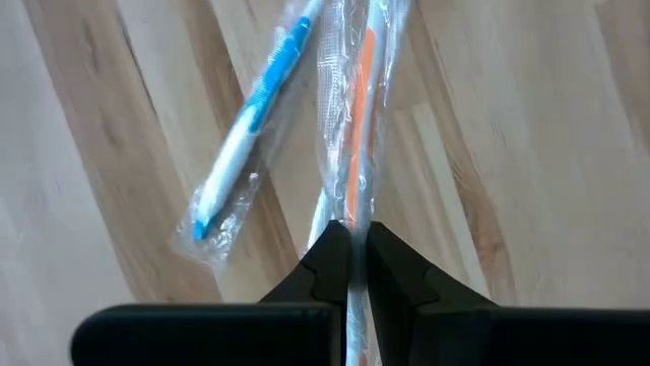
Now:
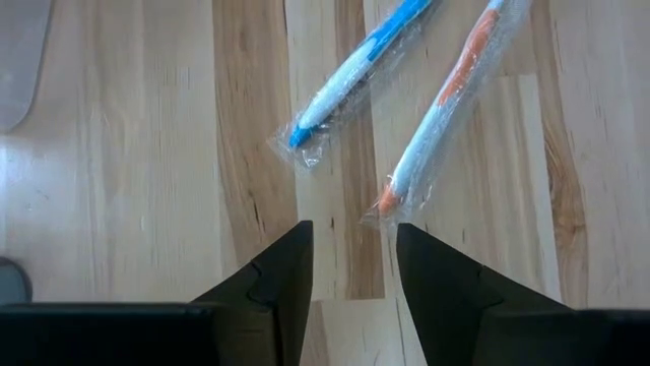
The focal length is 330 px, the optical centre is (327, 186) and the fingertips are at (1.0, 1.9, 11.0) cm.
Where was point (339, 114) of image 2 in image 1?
[239, 194]
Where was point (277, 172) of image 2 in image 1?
[191, 269]
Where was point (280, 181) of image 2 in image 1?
[197, 278]
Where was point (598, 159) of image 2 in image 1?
[503, 176]
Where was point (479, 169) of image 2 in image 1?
[396, 217]
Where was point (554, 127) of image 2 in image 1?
[457, 153]
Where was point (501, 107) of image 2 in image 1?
[402, 144]
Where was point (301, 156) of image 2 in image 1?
[211, 246]
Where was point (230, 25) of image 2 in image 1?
[88, 121]
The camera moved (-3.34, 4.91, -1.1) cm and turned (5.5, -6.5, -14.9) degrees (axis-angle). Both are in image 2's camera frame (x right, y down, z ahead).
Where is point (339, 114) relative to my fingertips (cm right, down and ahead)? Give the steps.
Same point in image 1: (239, 194)
Lens distortion: small
Corrected for the turn = (239, 194) rotated by (-5.5, 6.5, 14.9) degrees = (274, 207)
Disparity in y = 207 - 114 = 93 px
Pixels from centre = 207 - 186 = 21 px
Depth = (focal length * move down - pixels from centre * move ahead) / disparity = (330 * 4.91 - 21 * (-1.1)) / 93 = (1620.3 - (-23.1)) / 93 = 1643.4 / 93 = 17.7 cm
Right of the camera = (x - centre x) * depth / focal length = (339 - 327) * 17.7 / 330 = 0.6 cm
Down from the camera = (y - centre y) * depth / focal length = (114 - 186) * 17.7 / 330 = -3.9 cm
From the fingertips = (right, down, depth) - fingertips = (0.6, -3.9, 17.7) - (1.0, 1.9, 11.0) = (-0.4, -5.8, 6.7) cm
Would the fingertips close on that exact spot? no
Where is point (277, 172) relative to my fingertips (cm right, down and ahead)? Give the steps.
Same point in image 1: (191, 269)
Lens distortion: small
Corrected for the turn = (191, 269) rotated by (-5.5, 6.5, 14.9) degrees = (210, 266)
Disparity in y = 266 - 172 = 94 px
Pixels from centre = 266 - 186 = 80 px
Depth = (focal length * move down - pixels from centre * move ahead) / disparity = (330 * 4.91 - 80 * (-1.1)) / 94 = (1620.3 - (-88)) / 94 = 1708.3 / 94 = 18.2 cm
Right of the camera = (x - centre x) * depth / focal length = (277 - 327) * 18.2 / 330 = -2.8 cm
Down from the camera = (y - centre y) * depth / focal length = (172 - 186) * 18.2 / 330 = -0.8 cm
From the fingertips = (right, down, depth) - fingertips = (-2.8, -0.8, 18.2) - (1.0, 1.9, 11.0) = (-3.8, -2.7, 7.2) cm
Would the fingertips close on that exact spot? no
